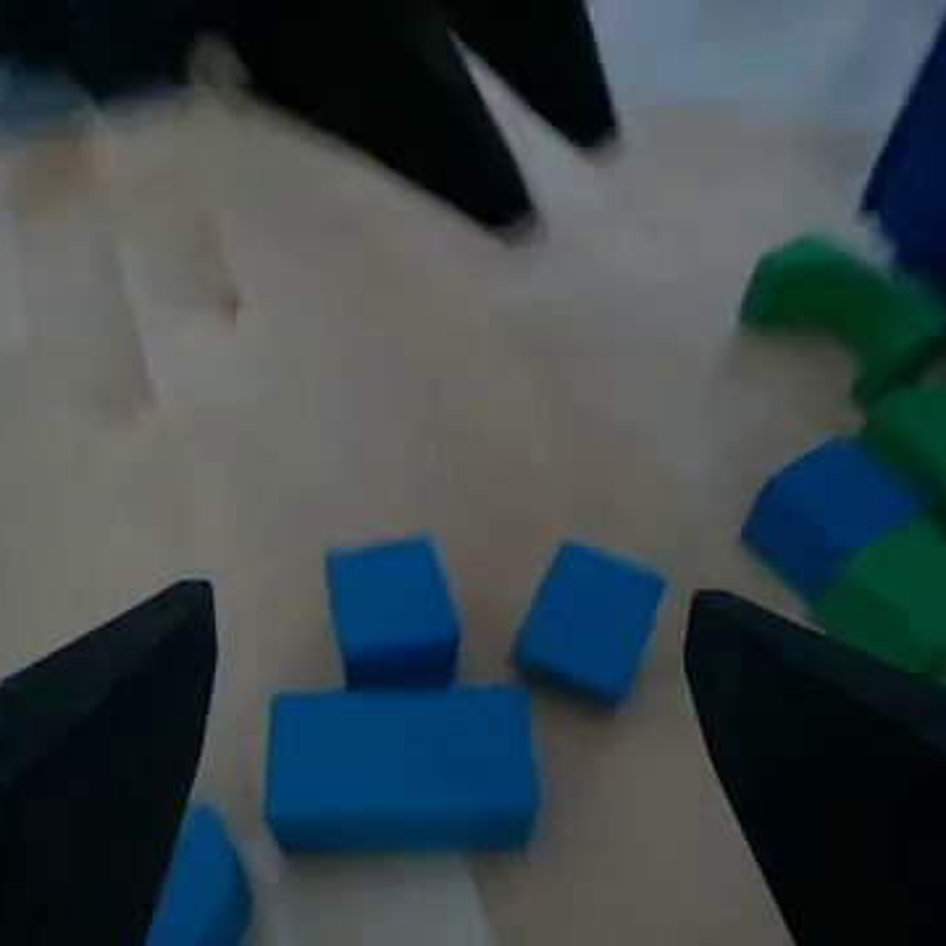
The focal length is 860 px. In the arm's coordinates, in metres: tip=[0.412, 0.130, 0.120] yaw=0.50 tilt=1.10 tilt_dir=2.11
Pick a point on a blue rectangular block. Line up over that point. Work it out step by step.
Blue rectangular block: pixel (400, 765)
Spot straight below the gripper: (452, 899)
Gap right in the image ≈ -0.011 m
Gap up in the image ≈ 0.020 m
Image right, in the arm's axes = (cos(yaw), sin(yaw)) = (cos(0.50), sin(0.50)) = (0.878, 0.479)
Image up, in the arm's axes = (-sin(yaw), cos(yaw)) = (-0.479, 0.878)
Move = gap right × image right + gap up × image up = -0.011 × (0.878, 0.479) + 0.020 × (-0.479, 0.878) = (-0.019, 0.012) m
New position = tip + move = (0.412, 0.130) + (-0.019, 0.012) = (0.393, 0.142) m
Length of the move = √((-0.019)² + 0.012²) = 0.022 m
Lined up before moving (within 0.02 m)? 0.022 ≥ 0.02, so no
